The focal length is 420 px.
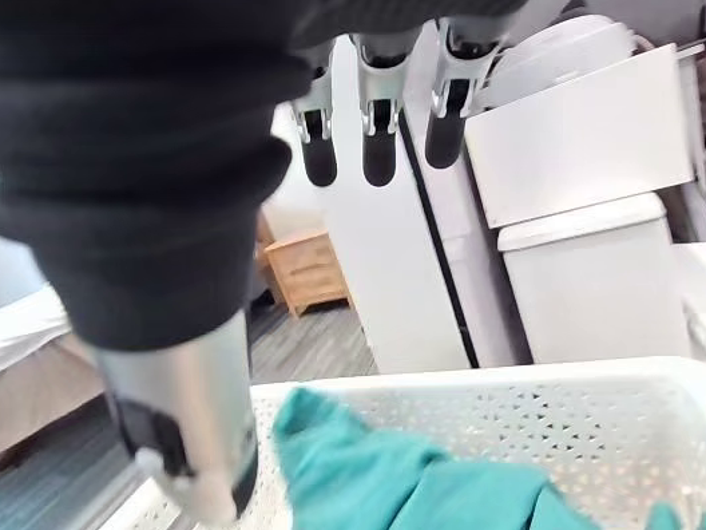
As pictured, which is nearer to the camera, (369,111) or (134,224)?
(134,224)

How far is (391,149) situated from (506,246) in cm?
63.4

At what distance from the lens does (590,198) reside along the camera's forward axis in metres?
0.753

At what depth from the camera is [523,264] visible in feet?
2.544

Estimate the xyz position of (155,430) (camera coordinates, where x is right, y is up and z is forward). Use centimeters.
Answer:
(-3.3, -2.8, 6.8)

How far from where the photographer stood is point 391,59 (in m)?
0.139

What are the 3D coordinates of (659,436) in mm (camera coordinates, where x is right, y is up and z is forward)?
(193, -109, 283)

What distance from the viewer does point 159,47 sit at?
0.148 ft

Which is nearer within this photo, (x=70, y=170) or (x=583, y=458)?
(x=70, y=170)

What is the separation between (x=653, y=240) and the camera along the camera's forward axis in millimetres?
689

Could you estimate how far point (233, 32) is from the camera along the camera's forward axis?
49mm

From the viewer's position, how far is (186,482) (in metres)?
0.074

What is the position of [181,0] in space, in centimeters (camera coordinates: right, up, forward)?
(-1.8, 2.8, 4.4)

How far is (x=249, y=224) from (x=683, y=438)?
12.24 inches

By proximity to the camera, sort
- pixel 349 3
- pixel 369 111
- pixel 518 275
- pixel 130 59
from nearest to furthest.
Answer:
pixel 130 59, pixel 349 3, pixel 369 111, pixel 518 275

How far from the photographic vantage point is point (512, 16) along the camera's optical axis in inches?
3.89

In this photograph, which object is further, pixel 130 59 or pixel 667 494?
pixel 667 494

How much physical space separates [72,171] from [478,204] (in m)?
0.813

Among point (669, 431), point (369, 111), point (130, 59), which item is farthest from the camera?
point (669, 431)

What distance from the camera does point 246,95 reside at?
5.3 cm

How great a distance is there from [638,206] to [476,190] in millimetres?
244

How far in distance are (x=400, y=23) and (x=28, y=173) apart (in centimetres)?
6.2

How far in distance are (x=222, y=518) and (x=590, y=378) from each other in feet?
0.941
